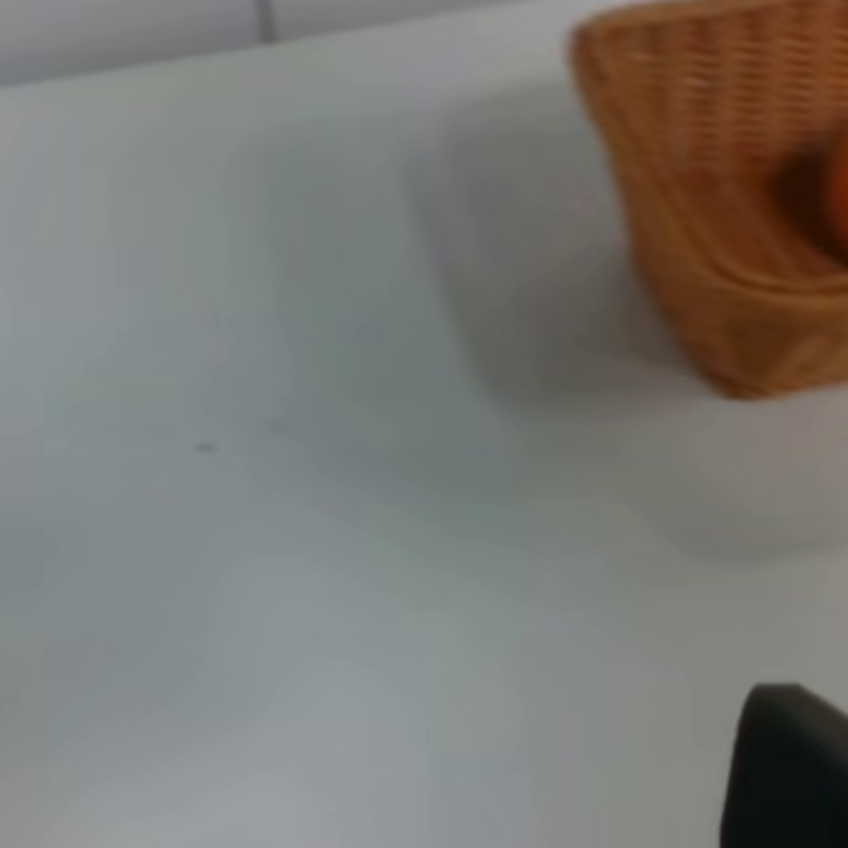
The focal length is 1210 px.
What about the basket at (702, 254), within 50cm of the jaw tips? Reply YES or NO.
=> YES
